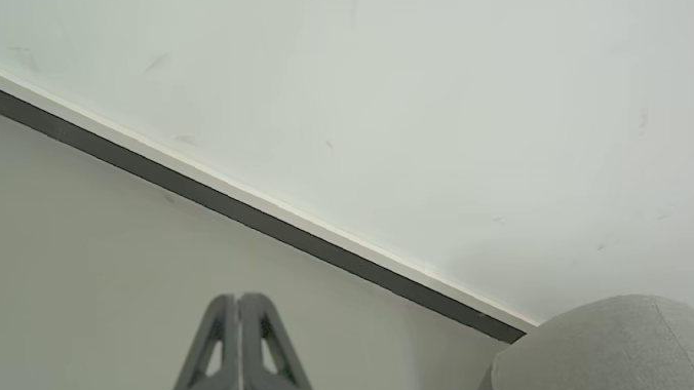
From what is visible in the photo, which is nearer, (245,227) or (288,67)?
(288,67)

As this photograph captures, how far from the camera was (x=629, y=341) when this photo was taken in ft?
2.038

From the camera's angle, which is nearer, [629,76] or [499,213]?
[629,76]

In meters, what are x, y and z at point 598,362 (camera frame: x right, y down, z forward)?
(0.286, 0.196, 0.625)

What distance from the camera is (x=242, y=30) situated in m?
0.682

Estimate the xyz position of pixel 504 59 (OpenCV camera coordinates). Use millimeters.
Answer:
(197, -172, 736)

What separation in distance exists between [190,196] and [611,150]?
2.065ft

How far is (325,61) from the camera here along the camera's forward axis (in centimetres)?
71.6

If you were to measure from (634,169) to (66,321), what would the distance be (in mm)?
823

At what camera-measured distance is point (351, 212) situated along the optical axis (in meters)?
0.861

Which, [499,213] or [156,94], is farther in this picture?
[499,213]

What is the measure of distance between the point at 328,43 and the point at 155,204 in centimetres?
34.8

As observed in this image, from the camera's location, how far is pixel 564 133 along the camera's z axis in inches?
31.56

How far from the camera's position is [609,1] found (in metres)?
0.706

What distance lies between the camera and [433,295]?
0.968 meters

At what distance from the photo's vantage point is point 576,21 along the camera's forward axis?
0.717 metres

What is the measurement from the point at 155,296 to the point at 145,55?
0.336 m

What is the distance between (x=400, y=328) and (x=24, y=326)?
24.30 inches

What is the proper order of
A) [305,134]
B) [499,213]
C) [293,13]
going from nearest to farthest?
[293,13]
[305,134]
[499,213]

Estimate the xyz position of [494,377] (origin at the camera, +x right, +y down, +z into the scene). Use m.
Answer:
(0.206, 0.257, 0.734)

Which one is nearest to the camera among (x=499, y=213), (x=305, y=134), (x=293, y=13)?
(x=293, y=13)

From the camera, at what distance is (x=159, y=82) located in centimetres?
70.9

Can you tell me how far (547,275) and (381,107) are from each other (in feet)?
1.473
